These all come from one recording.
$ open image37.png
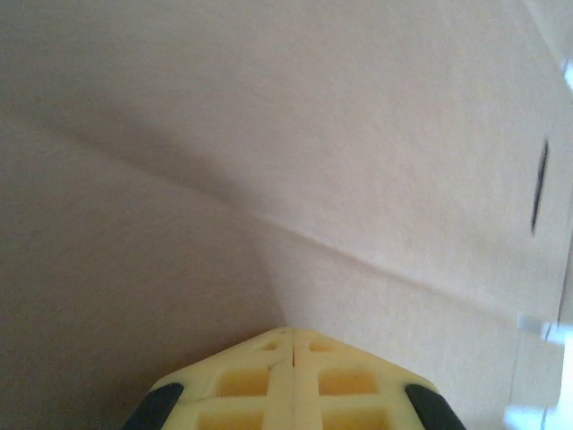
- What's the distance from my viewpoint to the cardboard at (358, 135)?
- The z-distance from the camera to the cardboard at (358, 135) is 11.9 cm.
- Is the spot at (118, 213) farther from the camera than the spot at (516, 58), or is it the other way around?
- In terms of distance to the camera, between the spot at (118, 213) and the spot at (516, 58) the larger belongs to the spot at (516, 58).
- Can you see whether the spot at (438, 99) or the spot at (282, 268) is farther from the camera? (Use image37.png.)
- Of the spot at (438, 99) and the spot at (282, 268), the more distant from the viewpoint is the spot at (438, 99).
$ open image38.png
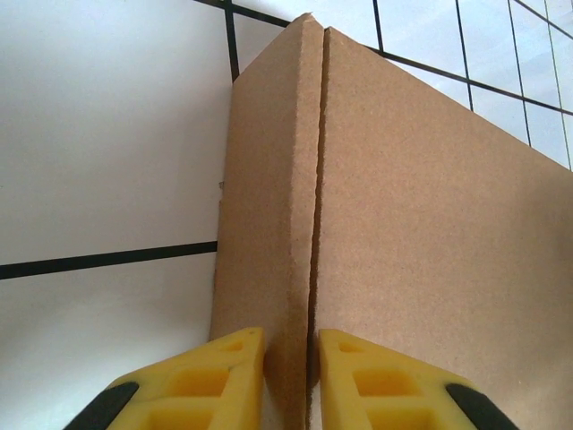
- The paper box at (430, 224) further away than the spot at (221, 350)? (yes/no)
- yes
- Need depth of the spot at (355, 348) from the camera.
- As far as I can tell, the spot at (355, 348) is 7.9 cm from the camera.
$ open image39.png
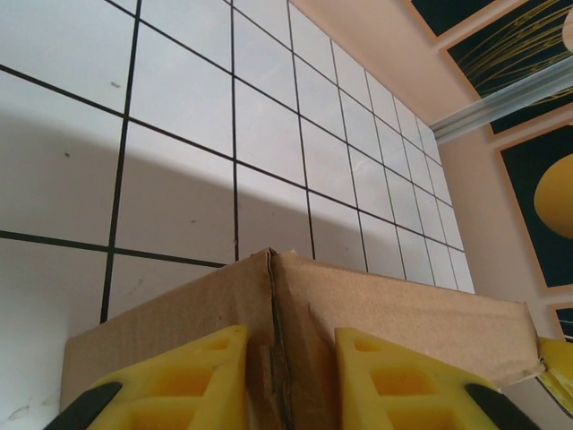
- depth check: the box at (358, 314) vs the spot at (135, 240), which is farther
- When the box at (358, 314) and the spot at (135, 240) are compared by camera distance, the farther is the spot at (135, 240).
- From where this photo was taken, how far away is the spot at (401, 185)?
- The spot at (401, 185) lies at roughly 59.0 cm from the camera.
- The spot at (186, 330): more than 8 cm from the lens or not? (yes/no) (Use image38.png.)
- yes
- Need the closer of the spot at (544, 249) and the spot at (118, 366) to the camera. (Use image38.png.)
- Comparing the spot at (544, 249) and the spot at (118, 366), the smaller distance from the camera belongs to the spot at (118, 366).
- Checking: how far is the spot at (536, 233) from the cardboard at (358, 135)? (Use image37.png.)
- The actual distance between the spot at (536, 233) and the cardboard at (358, 135) is close to 17.0 cm.
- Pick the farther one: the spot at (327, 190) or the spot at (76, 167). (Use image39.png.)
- Of the spot at (327, 190) and the spot at (76, 167), the more remote from the camera is the spot at (327, 190).
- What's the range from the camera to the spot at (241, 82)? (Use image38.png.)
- The z-distance from the camera to the spot at (241, 82) is 13.4 cm.
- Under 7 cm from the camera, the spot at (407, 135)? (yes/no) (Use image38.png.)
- no
